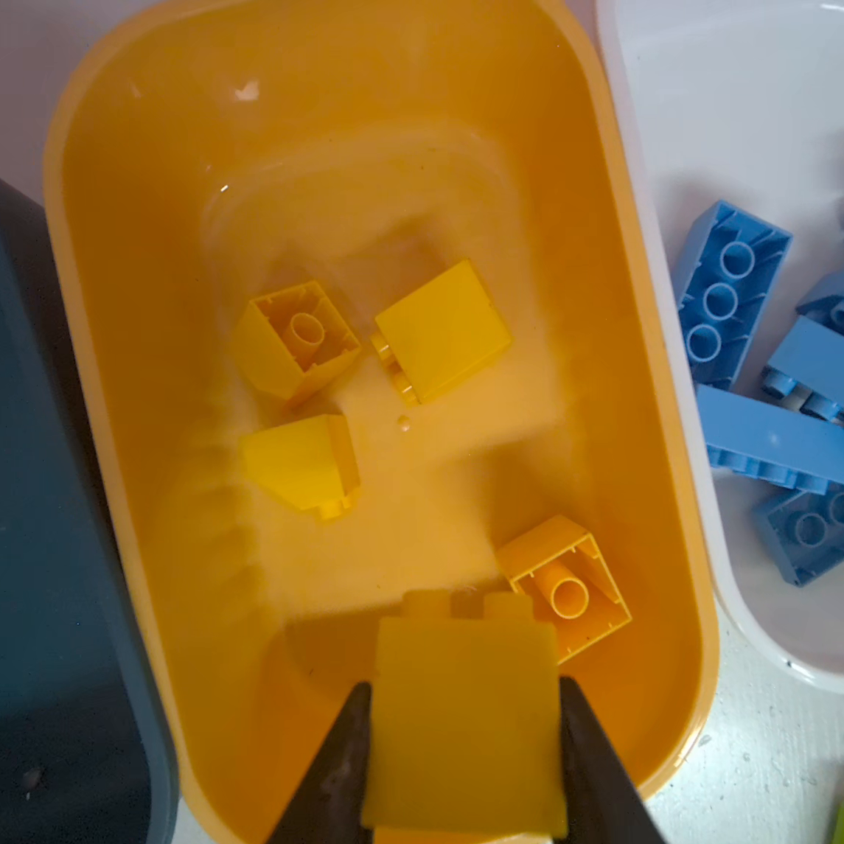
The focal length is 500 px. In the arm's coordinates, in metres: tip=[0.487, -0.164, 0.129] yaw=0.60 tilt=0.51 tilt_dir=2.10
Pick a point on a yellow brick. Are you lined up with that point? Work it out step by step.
Yellow brick: pixel (463, 736)
Going straight down, the gripper lands at: (447, 720)
Error right in the picture: about 0.003 m
Error up in the picture: about 0.006 m (as if seen from straight overhead; perspective puts the point's pixel below the landing spot)
Picture right, in the arm's axes = (cos(yaw), sin(yaw)) = (cos(0.60), sin(0.60)) = (0.825, 0.565)
Picture up, in the arm's axes = (-sin(yaw), cos(yaw)) = (-0.565, 0.825)
Move = error right * picture right + error up * picture up = 0.003 * (0.825, 0.565) + 0.006 * (-0.565, 0.825) = (-0.001, 0.007) m
Goal = tip + move = (0.487, -0.164) + (-0.001, 0.007) = (0.486, -0.157) m
Distance to move = sqrt((-0.001)^2 + 0.007^2) = 0.007 m
Lined up (within 0.02 m)? 0.007 < 0.02, so yes
